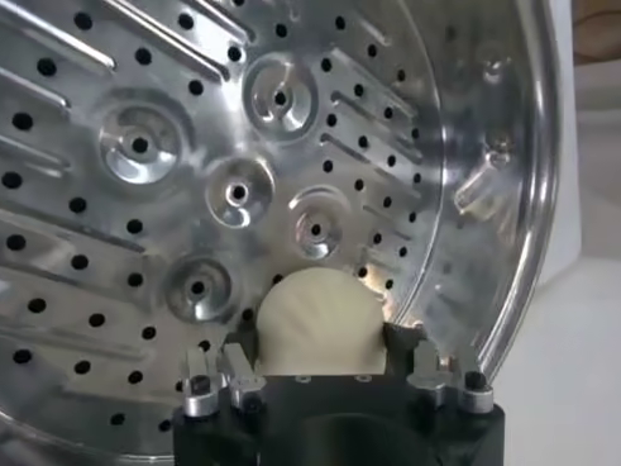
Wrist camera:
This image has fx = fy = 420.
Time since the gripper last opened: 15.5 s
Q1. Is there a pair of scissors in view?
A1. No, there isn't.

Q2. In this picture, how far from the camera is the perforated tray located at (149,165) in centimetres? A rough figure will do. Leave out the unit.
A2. 19

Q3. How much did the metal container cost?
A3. I can't tell its price from what I see.

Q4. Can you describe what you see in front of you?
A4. I'm looking down into a round, shiny metal container whose base is dotted with holes, with raised ridges and several circular dimples. A pale, rounded object sits at my black gripper, near the bottom of the view. Beyond the metal rim on the right there are plain whitish surfaces.

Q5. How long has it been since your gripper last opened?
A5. 15.5 seconds

